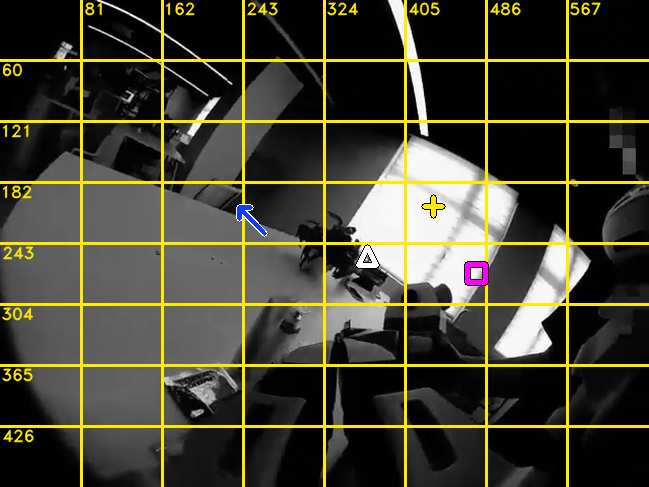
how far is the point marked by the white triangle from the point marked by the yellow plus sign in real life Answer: Approx. 1.04m.
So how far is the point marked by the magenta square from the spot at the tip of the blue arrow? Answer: Approx. 3.69m.
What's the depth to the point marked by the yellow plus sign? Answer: Approx. 2.40m.
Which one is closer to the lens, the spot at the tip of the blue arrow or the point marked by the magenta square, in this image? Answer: The point marked by the magenta square.
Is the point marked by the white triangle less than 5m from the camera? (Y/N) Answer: Y.
